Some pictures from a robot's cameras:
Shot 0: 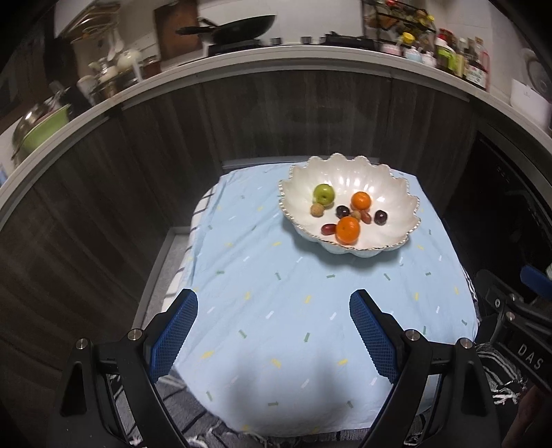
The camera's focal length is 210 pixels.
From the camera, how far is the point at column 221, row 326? 301 millimeters
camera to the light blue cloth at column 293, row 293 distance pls 334 millimeters
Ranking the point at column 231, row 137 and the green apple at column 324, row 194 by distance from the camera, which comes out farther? the point at column 231, row 137
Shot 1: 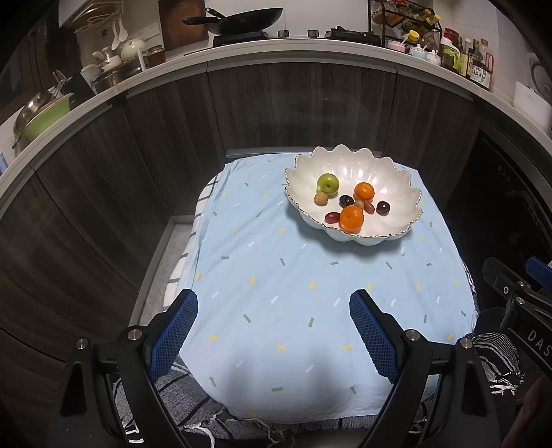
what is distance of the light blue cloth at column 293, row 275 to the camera 345 millimeters
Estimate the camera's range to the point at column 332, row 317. 293 millimeters
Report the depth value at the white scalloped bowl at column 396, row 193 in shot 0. 407 millimeters
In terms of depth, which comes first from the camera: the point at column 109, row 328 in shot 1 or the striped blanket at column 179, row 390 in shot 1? the striped blanket at column 179, row 390 in shot 1
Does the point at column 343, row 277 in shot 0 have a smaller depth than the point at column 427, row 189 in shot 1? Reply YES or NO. YES
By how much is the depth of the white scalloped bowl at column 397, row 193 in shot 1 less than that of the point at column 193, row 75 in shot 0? 72 millimeters
